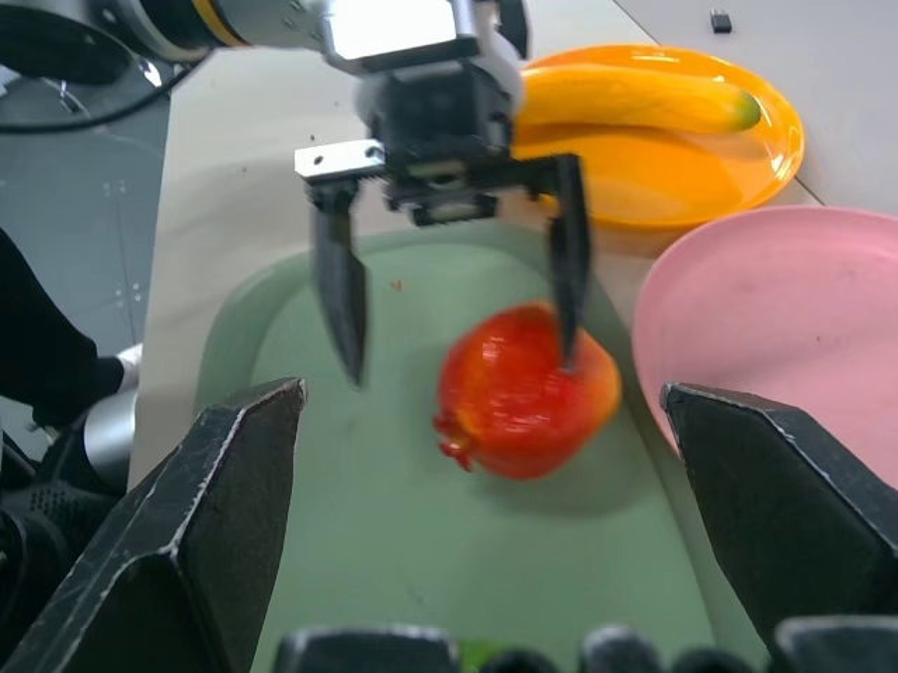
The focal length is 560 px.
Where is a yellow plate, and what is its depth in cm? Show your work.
Pixel: (744, 164)
Edge pixels: (548, 127), (802, 153)
Span in pixels = √((802 − 548)² + (153 − 127)²) = 255 px
Physical span ≈ 15.5 cm
Distance from the camera = focal length × physical span ÷ span in pixels = 560 × 15.5 ÷ 255 = 34.0 cm
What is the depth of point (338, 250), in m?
0.199
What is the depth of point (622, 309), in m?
0.285
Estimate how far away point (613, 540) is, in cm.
21.6
